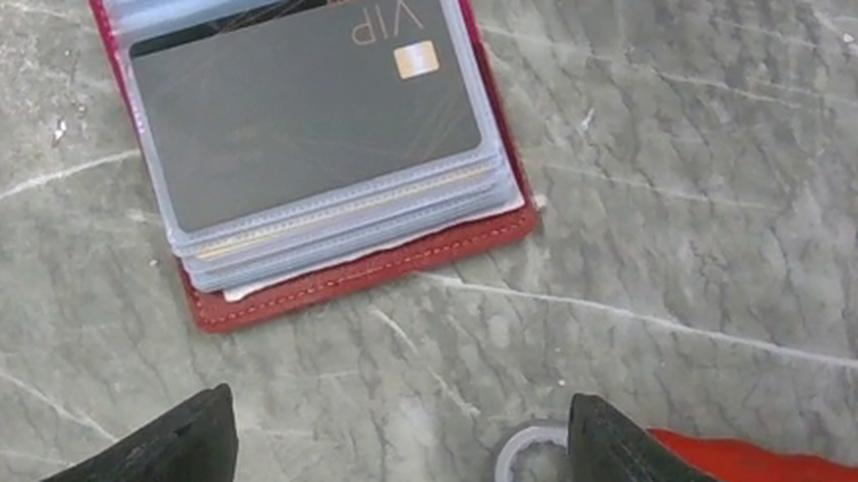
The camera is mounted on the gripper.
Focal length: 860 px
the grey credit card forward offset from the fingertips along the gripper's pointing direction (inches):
4.3
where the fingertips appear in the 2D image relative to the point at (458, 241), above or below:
below
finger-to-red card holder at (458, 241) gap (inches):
4.3
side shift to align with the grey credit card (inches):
1.1 to the left
